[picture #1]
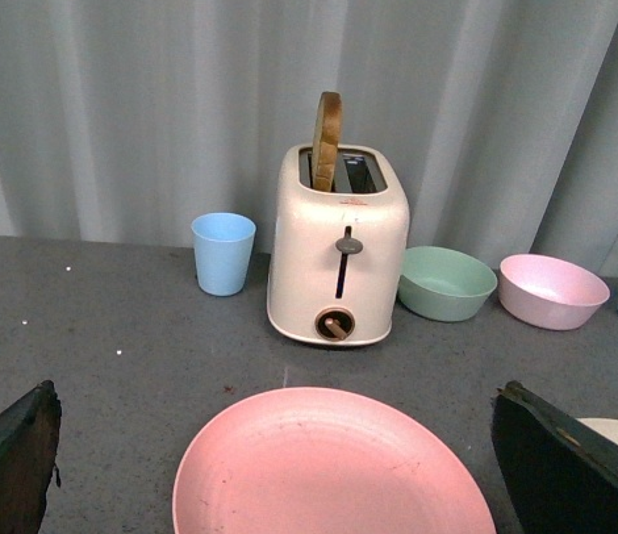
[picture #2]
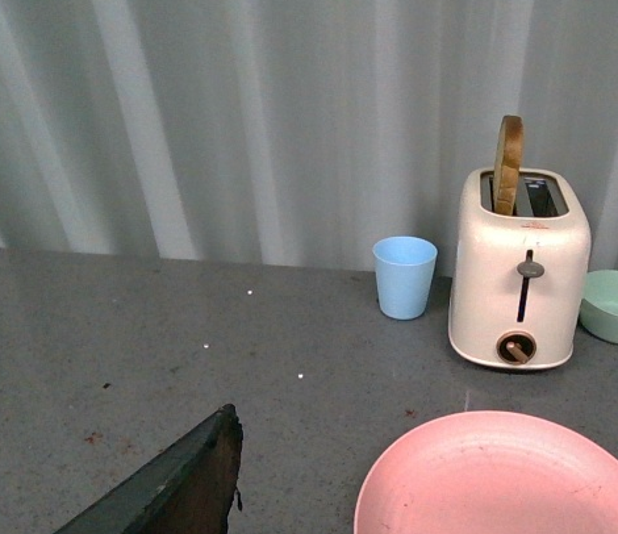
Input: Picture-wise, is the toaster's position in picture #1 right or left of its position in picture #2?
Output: Left.
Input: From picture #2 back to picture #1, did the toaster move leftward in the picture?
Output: Yes.
